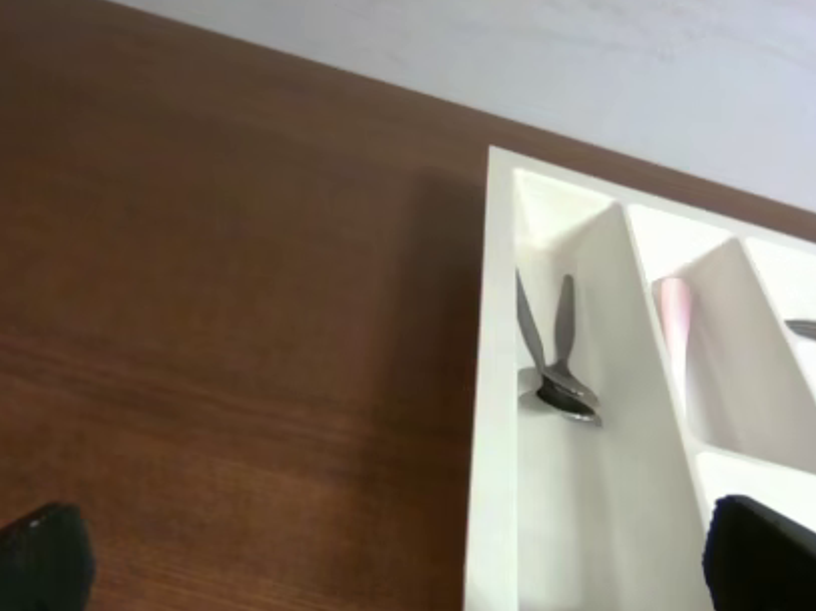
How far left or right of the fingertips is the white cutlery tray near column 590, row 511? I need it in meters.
Close to 0.084m to the right.
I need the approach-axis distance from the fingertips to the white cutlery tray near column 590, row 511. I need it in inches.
About 6.0in.
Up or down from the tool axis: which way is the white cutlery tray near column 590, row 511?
It's down.
